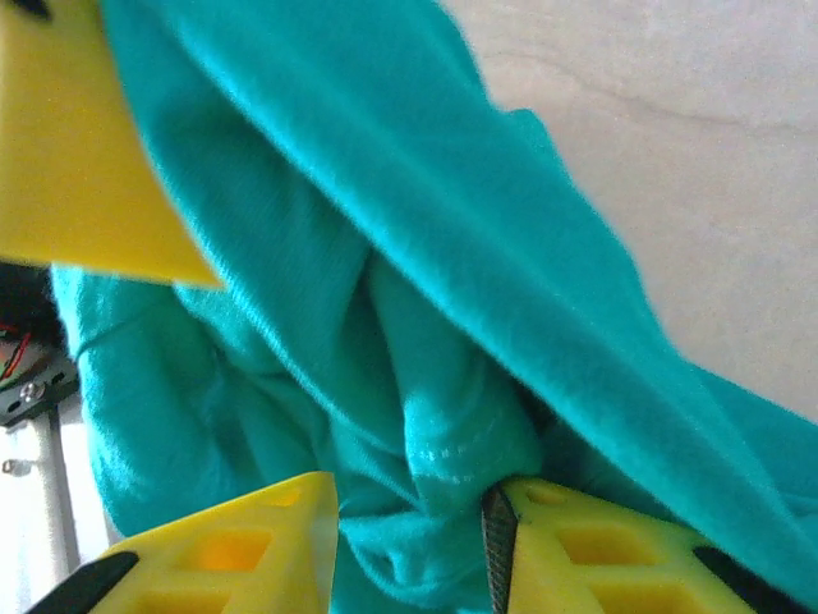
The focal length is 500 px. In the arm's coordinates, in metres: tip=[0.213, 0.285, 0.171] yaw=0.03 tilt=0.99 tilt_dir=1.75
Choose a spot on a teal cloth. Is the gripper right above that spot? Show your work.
Teal cloth: pixel (432, 329)
Spot straight below the gripper: (411, 498)
Error right in the image ≈ 0.011 m
Error up in the image ≈ 0.020 m
Image right, in the arm's axes = (cos(yaw), sin(yaw)) = (cos(0.03), sin(0.03)) = (1.000, 0.030)
Image up, in the arm's axes = (-sin(yaw), cos(yaw)) = (-0.030, 1.000)
Move = error right × image right + error up × image up = 0.011 × (1.000, 0.030) + 0.020 × (-0.030, 1.000) = (0.010, 0.020) m
New position = tip + move = (0.213, 0.285) + (0.010, 0.020) = (0.223, 0.305) m
Length of the move = √(0.010² + 0.020²) = 0.022 m
Lined up (within 0.02 m)? 0.022 ≥ 0.02, so no
